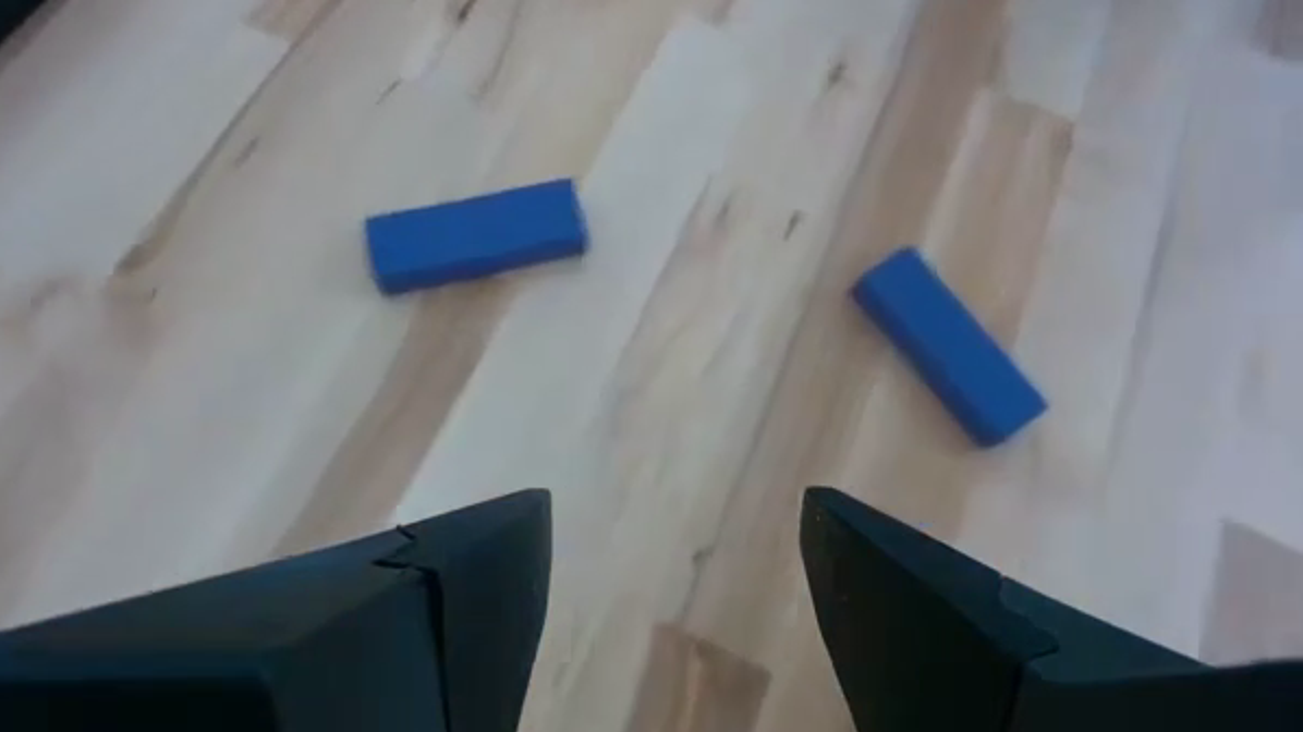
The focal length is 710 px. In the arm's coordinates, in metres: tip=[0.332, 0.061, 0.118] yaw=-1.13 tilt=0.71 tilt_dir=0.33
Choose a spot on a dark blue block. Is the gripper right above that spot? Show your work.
Dark blue block: at (970, 373)
Where the gripper would land: (611, 595)
Error right in the picture ~ 0.124 m
Error up in the picture ~ 0.073 m
Picture right, in the arm's axes = (cos(yaw), sin(yaw)) = (cos(-1.13), sin(-1.13)) = (0.427, -0.904)
Picture up, in the arm's axes = (-sin(yaw), cos(yaw)) = (0.904, 0.427)
Move = error right * picture right + error up * picture up = 0.124 * (0.427, -0.904) + 0.073 * (0.904, 0.427) = (0.119, -0.081) m
Target = tip + move = (0.332, 0.061) + (0.119, -0.081) = (0.451, -0.020) m
Length of the move = sqrt(0.119**2 + (-0.081)**2) = 0.144 m
Lined up (within 0.02 m)? 0.144 >= 0.02, so no
